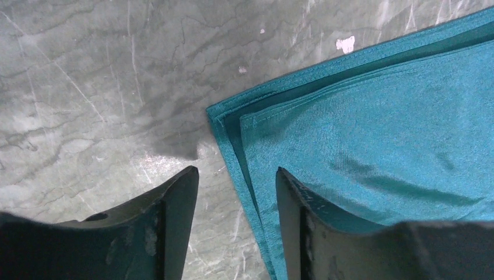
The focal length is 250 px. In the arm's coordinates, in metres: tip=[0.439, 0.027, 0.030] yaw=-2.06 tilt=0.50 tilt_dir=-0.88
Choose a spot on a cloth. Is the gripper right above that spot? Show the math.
Cloth: at (373, 122)
Where the gripper would land: (231, 157)
Offset right in the image ≈ 0.101 m
Offset up in the image ≈ 0.017 m
Image right, in the arm's axes = (cos(yaw), sin(yaw)) = (cos(-2.06), sin(-2.06)) = (-0.470, -0.883)
Image up, in the arm's axes = (-sin(yaw), cos(yaw)) = (0.883, -0.470)
Move = offset right * image right + offset up * image up = 0.101 * (-0.470, -0.883) + 0.017 * (0.883, -0.470) = (-0.032, -0.097) m
Target = tip + move = (0.439, 0.027) + (-0.032, -0.097) = (0.407, -0.070) m
Distance to move = sqrt((-0.032)^2 + (-0.097)^2) = 0.102 m
Lined up (within 0.02 m)? 0.102 >= 0.02, so no
